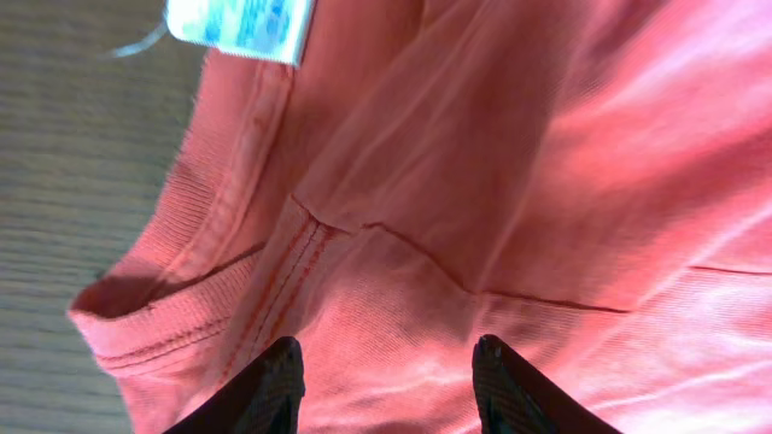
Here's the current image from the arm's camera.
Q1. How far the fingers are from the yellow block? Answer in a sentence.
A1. This photo doesn't show any yellow block.

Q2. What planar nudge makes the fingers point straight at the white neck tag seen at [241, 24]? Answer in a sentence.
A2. Before approaching the white neck tag seen at [241, 24], the arm must first move 3.7 cm to the left and 7.3 cm up.

